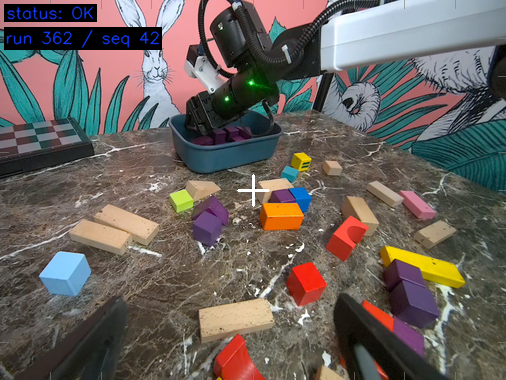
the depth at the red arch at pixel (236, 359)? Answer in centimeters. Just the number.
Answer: 18.1
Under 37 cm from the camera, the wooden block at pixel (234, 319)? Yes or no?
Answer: yes
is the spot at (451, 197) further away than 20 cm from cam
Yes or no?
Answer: yes
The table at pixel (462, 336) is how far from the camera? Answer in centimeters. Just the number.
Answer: 27.0
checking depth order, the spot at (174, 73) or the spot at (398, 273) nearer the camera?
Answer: spot at (398, 273)
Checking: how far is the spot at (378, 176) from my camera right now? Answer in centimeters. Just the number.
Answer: 53.1
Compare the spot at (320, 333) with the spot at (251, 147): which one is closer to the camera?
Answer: spot at (320, 333)
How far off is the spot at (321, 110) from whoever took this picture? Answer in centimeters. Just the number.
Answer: 93.4
